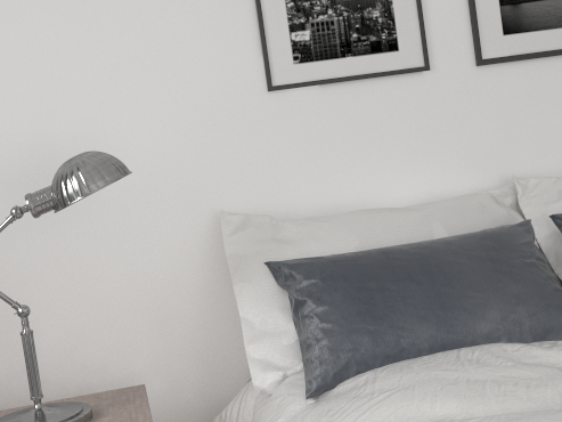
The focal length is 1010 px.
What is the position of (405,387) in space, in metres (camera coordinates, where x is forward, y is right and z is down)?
(2.49, 0.31, 0.43)

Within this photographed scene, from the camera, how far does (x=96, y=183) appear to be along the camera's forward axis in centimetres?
256

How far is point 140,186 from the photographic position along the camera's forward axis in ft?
10.4

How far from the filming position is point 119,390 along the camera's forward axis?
9.73 feet

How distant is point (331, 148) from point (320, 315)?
2.47ft

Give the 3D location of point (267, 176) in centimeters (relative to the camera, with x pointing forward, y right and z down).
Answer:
(325, -4, -11)

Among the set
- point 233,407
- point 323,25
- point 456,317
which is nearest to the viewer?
point 456,317

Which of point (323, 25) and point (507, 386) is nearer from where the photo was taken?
point (507, 386)

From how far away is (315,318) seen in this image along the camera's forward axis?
2700 millimetres

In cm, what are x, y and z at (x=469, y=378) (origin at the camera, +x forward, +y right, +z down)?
(249, 46, 41)

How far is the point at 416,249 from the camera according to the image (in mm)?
2863

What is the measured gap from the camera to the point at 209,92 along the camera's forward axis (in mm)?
3197

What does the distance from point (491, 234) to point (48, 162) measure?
136cm

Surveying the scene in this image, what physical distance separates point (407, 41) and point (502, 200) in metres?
0.60

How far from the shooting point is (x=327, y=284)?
2758mm

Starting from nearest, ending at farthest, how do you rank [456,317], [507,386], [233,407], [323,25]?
[507,386], [456,317], [233,407], [323,25]

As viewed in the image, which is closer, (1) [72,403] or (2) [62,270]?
(1) [72,403]

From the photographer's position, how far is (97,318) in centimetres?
317

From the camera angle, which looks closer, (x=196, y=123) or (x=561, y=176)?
(x=196, y=123)

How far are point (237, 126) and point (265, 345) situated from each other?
0.76 meters

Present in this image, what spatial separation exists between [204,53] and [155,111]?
241 millimetres

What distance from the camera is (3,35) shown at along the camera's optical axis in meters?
3.08

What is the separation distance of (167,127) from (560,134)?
1.33 meters
